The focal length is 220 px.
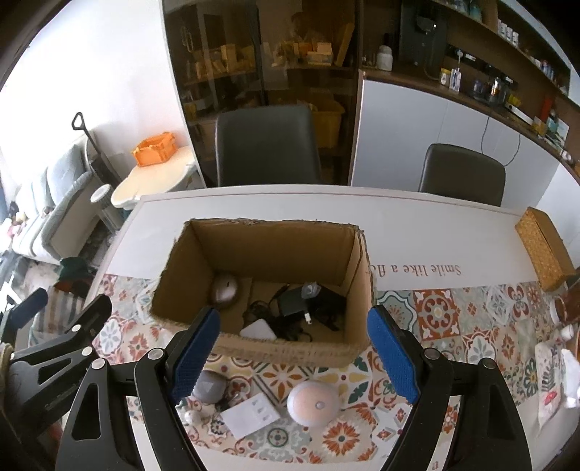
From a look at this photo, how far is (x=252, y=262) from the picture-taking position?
0.344 metres

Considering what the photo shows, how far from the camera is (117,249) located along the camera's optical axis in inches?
18.36

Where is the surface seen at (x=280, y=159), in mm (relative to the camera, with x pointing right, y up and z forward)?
(-49, 343, 806)

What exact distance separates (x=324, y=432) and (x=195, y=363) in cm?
27.8

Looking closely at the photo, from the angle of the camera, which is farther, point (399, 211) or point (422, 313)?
point (399, 211)

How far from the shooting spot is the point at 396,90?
2.144 feet

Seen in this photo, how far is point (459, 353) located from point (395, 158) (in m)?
0.885

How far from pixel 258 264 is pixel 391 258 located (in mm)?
260

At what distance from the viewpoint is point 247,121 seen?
727mm

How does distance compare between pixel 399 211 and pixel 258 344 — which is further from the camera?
pixel 399 211

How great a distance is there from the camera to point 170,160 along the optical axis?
4.077ft

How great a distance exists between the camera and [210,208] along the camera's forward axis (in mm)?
531

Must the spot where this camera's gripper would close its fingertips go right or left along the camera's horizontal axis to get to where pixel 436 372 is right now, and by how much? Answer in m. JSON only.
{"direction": "right", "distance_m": 0.050}

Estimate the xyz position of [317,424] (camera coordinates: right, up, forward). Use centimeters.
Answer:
(3.2, -23.3, 23.0)

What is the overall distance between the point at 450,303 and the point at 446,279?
55 millimetres

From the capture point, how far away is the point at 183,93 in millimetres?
798

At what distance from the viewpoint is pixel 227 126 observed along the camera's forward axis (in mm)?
730

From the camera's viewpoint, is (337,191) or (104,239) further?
(104,239)

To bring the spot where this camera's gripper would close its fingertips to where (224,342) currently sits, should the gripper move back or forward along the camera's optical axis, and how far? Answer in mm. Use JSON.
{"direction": "forward", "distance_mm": 85}

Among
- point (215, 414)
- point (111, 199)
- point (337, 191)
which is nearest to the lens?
point (215, 414)

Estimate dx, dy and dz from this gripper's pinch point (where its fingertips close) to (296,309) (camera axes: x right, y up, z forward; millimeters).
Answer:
(4, -52, 193)

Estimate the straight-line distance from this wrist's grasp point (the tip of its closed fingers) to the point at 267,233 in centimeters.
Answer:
17.3

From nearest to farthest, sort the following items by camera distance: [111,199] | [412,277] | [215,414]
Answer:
[215,414] → [412,277] → [111,199]

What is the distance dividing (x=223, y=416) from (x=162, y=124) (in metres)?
1.701

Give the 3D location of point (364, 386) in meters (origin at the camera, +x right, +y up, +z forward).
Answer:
(0.107, -0.206, 0.278)

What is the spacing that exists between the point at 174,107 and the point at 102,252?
4.402ft

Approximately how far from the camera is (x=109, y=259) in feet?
1.460
